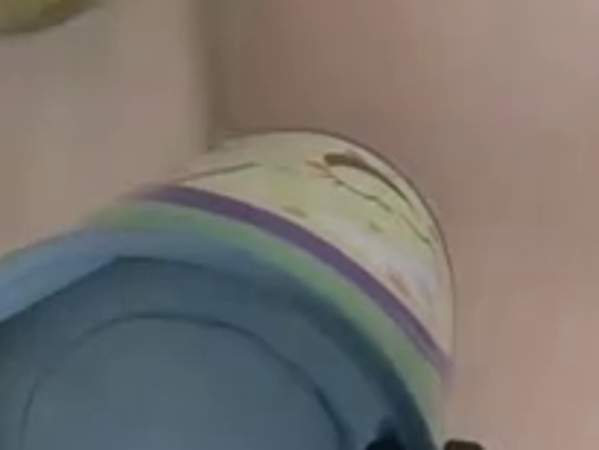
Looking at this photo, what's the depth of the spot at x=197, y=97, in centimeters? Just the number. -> 21.3
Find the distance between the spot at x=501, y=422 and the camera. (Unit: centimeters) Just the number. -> 25.5
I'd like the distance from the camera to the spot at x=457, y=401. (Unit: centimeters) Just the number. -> 25.7
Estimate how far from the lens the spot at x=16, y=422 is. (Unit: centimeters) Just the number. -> 10.9
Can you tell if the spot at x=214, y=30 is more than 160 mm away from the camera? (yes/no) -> Yes
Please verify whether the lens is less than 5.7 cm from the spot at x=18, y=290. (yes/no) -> No
